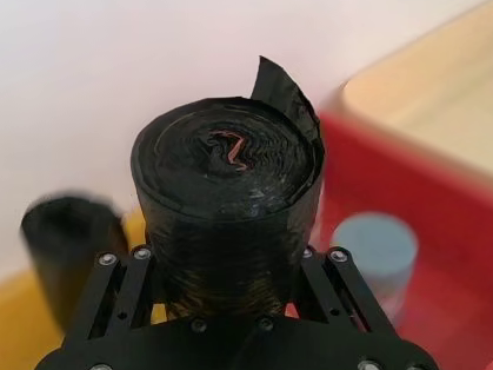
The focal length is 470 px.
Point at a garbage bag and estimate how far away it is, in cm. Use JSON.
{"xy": [226, 187], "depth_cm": 11.6}
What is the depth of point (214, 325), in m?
0.12
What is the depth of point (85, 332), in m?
0.13
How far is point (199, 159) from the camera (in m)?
0.12
